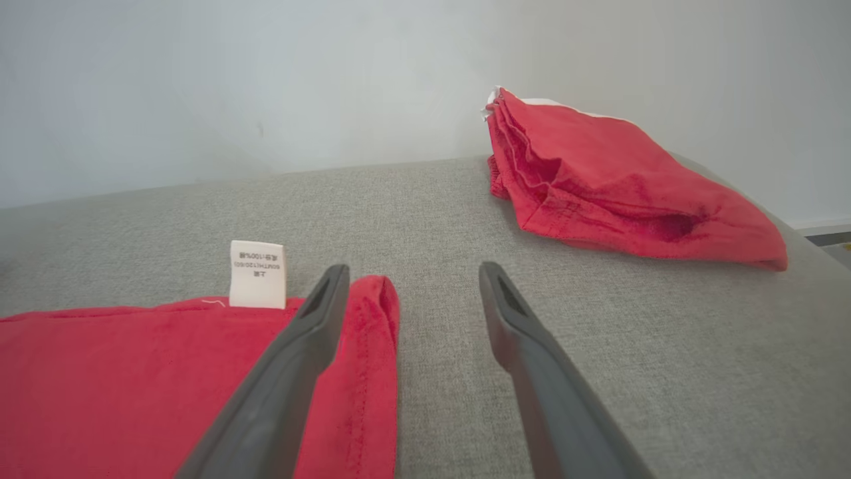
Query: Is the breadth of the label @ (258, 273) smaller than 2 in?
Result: Yes.
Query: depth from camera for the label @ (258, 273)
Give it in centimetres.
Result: 15.6
